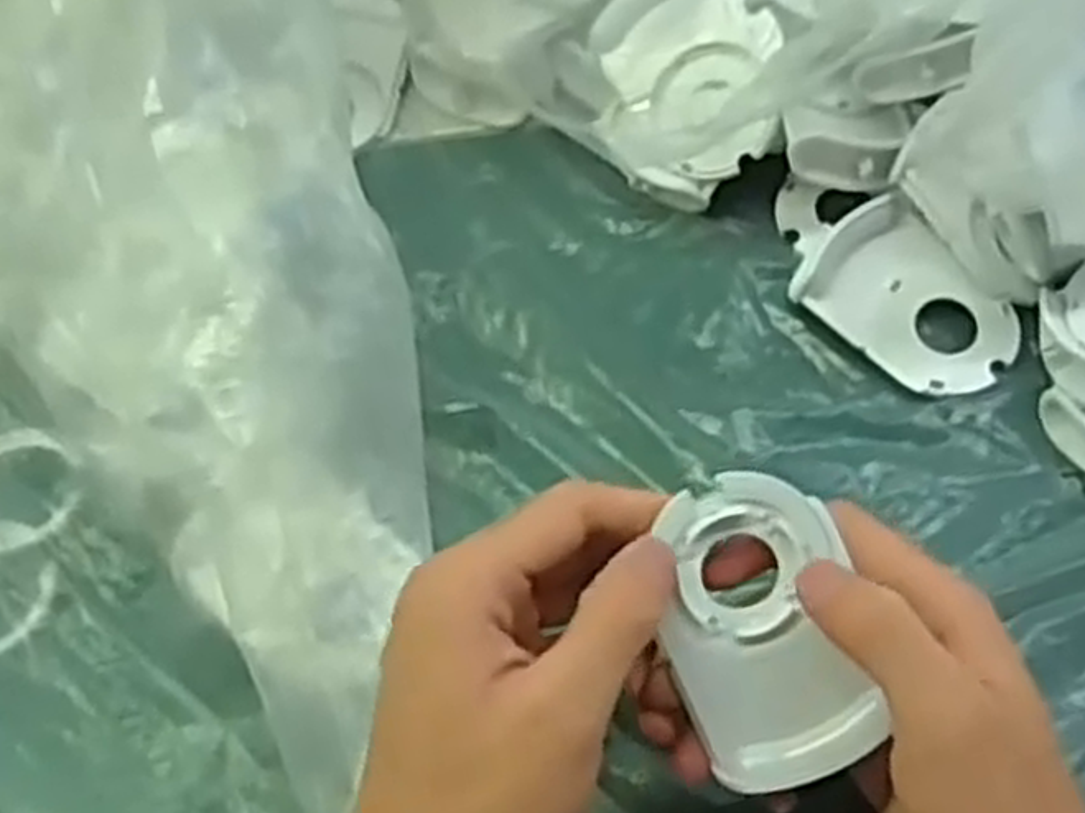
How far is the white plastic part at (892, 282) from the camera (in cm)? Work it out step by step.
Edges: (827, 225), (987, 390)
Real span ≈ 8.5 cm
Span in the image = √((987 − 827)² + (390 − 225)²) = 230 px
Focal length ≈ 1270 px
Depth = focal length × real span / span in the image = 1270 × 8.5 / 230 = 46.9 cm
